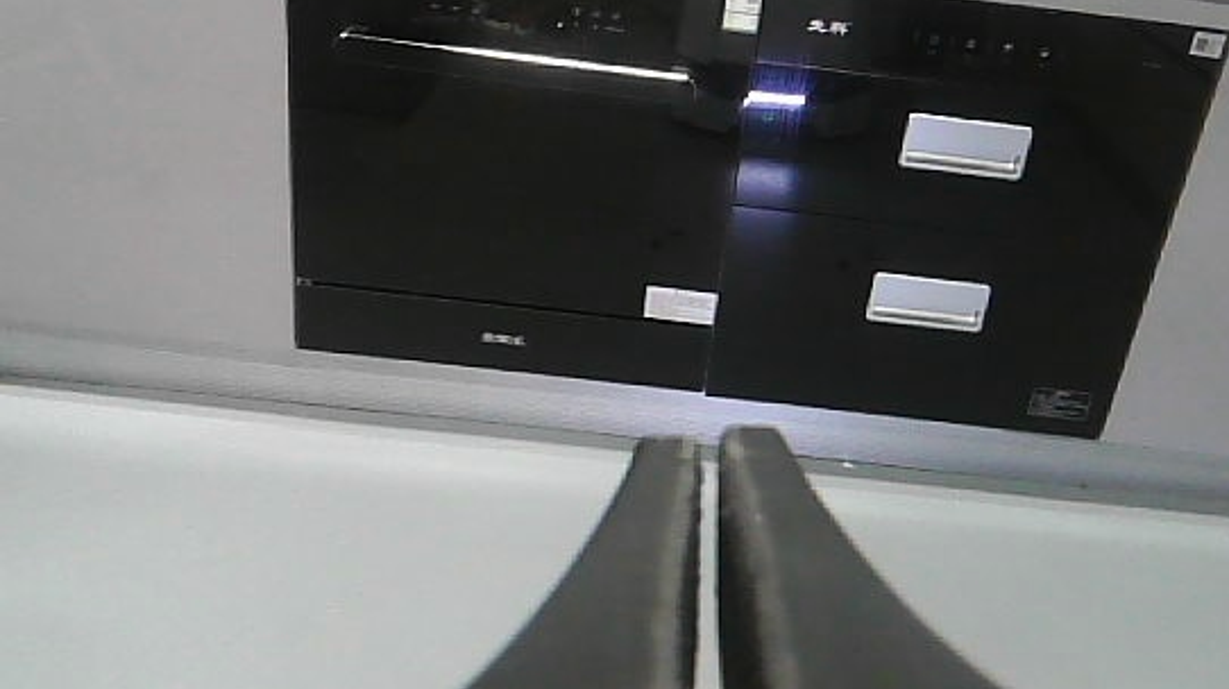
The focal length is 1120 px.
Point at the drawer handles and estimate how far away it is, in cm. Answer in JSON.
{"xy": [962, 146], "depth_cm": 147.7}
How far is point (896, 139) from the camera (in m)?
1.473
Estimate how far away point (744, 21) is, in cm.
140.8
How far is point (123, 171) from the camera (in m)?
1.483
